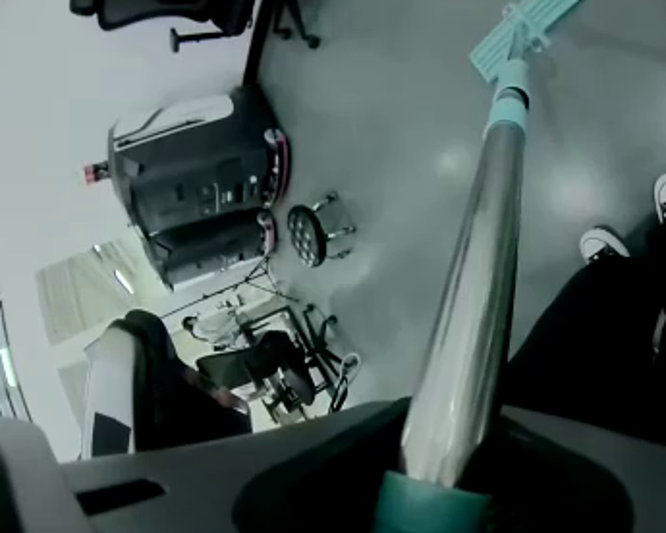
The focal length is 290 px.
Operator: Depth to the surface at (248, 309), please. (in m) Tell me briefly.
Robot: 3.16 m.
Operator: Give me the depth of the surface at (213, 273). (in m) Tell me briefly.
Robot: Estimated at 2.70 m.
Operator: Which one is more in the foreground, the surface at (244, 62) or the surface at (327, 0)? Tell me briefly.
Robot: The surface at (327, 0), it seems.
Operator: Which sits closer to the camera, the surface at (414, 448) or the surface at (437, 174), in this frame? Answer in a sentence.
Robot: The closer one is the surface at (414, 448).
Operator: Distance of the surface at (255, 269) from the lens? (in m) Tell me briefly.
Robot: Estimated at 2.90 m.
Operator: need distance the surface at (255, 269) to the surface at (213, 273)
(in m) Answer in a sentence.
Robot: It's about 0.39 m.
